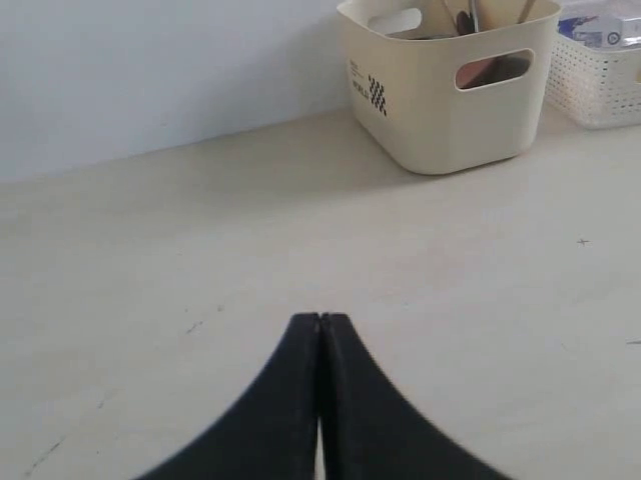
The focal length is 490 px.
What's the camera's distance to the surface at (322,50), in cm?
The depth is 65.4 centimetres.
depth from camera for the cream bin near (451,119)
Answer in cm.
It's about 47.2 centimetres away.
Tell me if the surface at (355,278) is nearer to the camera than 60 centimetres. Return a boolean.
True
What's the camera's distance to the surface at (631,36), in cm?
57.0 centimetres from the camera.
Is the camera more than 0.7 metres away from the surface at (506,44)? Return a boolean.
False
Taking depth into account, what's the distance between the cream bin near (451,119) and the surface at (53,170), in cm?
Roughly 50.3 centimetres in a straight line.
